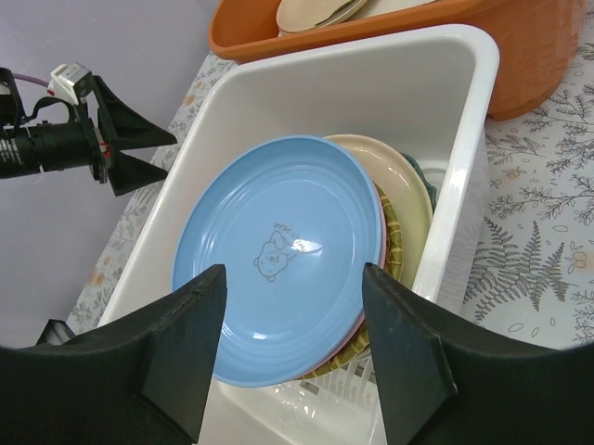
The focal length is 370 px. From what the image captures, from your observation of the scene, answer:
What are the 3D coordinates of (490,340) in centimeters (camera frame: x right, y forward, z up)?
(3.9, 7.3, -2.3)

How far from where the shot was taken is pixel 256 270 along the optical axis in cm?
30.5

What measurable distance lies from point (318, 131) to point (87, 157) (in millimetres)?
286

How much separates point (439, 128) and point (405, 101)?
39mm

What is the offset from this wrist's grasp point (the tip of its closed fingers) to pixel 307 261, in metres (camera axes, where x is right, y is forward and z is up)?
(0.009, 0.131, -0.008)

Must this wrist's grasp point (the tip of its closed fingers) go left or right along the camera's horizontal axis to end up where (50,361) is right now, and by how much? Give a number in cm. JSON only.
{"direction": "left", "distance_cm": 2.9}

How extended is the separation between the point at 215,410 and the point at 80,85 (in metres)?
0.399

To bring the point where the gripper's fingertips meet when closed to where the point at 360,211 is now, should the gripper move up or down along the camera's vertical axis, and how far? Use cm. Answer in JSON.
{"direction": "up", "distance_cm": 3.0}

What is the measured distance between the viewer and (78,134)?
16.98 inches

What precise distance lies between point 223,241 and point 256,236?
0.116 feet

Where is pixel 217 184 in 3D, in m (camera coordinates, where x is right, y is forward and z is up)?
(-0.075, 0.342, 0.039)

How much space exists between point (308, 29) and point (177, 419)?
1.542ft

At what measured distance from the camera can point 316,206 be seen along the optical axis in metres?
0.292

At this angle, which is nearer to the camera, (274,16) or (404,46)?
(404,46)

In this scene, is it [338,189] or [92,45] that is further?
[92,45]

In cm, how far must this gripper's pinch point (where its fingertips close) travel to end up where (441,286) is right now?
8.0

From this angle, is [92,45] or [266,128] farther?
[92,45]

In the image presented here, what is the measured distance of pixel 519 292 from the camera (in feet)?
0.992

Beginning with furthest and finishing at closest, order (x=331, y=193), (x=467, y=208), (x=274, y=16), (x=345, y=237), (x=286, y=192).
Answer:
(x=274, y=16), (x=286, y=192), (x=331, y=193), (x=345, y=237), (x=467, y=208)

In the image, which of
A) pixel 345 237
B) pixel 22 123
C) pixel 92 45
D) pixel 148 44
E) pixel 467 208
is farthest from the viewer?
pixel 148 44

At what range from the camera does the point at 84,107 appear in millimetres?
436

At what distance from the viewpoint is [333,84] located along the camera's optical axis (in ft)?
1.052

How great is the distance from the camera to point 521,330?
0.958 feet

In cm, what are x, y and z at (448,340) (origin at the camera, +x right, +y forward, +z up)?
(3.0, 7.2, -2.3)

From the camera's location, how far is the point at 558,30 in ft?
0.895

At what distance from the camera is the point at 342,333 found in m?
0.227
